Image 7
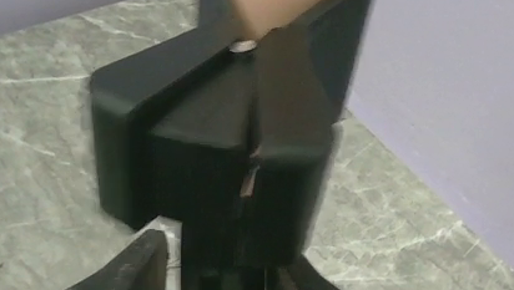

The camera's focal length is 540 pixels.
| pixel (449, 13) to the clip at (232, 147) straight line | 0.275 metres. |
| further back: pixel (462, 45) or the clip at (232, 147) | Pixel (462, 45). |
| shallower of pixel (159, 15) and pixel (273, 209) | Pixel (273, 209). |
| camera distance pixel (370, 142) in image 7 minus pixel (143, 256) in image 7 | 0.281 metres. |
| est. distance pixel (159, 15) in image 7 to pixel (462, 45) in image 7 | 0.279 metres. |
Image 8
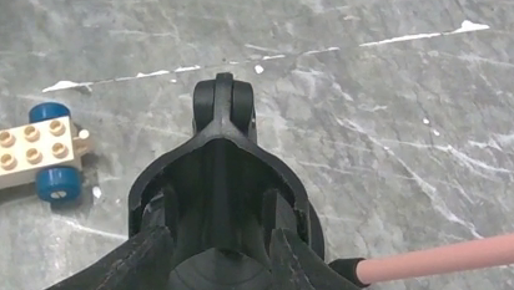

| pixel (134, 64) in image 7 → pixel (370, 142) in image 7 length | 0.324 metres. |
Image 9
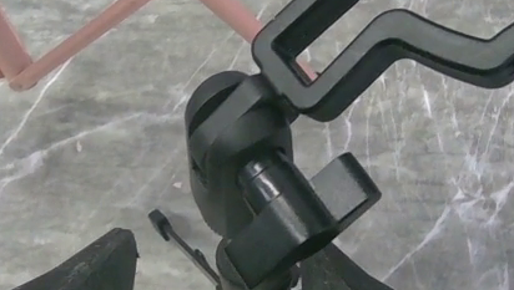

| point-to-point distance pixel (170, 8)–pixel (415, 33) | 0.334 metres. |
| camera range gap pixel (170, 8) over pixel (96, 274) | 0.331 metres. |
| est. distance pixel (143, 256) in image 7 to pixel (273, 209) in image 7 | 0.047 metres. |
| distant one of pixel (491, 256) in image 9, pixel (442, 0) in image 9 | Pixel (442, 0) in image 9. |
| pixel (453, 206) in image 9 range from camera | 0.344 metres. |
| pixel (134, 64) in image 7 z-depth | 0.093 metres. |
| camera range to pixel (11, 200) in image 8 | 0.346 metres. |
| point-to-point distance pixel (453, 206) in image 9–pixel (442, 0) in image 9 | 0.177 metres. |
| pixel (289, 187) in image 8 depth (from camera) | 0.162 metres. |
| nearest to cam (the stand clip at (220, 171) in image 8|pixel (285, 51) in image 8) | The stand clip at (220, 171) in image 8. |
